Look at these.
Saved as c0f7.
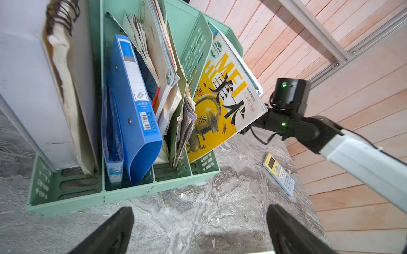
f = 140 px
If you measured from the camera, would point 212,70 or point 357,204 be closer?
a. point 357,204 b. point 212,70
b
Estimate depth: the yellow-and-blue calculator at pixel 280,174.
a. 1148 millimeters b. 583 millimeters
b
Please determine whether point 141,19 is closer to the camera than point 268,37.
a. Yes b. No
a
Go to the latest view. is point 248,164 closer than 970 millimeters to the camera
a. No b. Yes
b
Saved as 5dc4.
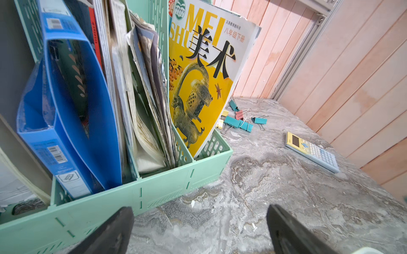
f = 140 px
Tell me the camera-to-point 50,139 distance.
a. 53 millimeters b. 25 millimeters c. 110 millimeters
c
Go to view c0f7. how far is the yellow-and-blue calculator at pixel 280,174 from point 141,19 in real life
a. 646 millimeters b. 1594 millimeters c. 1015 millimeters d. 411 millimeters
a
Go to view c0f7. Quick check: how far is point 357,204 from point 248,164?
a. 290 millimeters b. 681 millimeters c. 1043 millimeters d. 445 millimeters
d
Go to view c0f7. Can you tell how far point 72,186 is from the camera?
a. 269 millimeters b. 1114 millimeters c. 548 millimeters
a
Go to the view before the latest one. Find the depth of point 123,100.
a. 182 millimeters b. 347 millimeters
a
